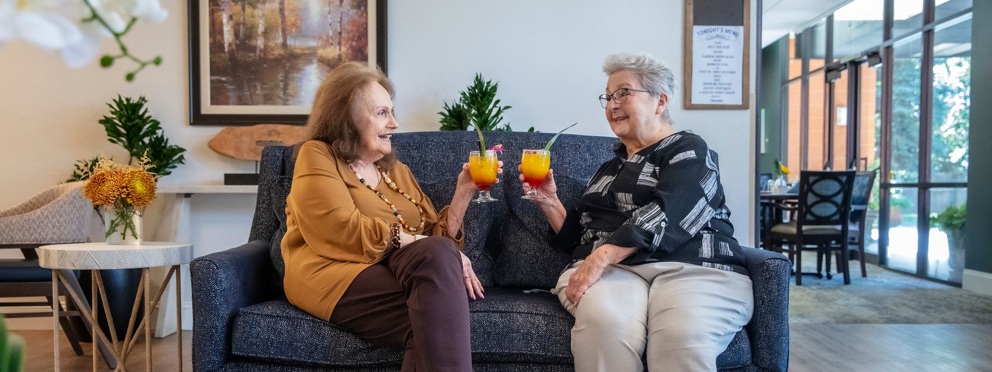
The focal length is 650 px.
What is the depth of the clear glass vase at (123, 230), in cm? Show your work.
Opposite edges: (104, 225), (142, 225)
Physical span ≈ 13.1 cm
Span in pixels = 142 − 104 = 38 px
Depth = focal length × physical span ÷ span in pixels = 650 × 13.1 ÷ 38 = 224.1 cm
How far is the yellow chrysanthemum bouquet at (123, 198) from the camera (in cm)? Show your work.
Opposite edges: (109, 157), (109, 244)
Physical span ≈ 29.7 cm
Span in pixels = 244 − 157 = 87 px
Depth = focal length × physical span ÷ span in pixels = 650 × 29.7 ÷ 87 = 221.9 cm
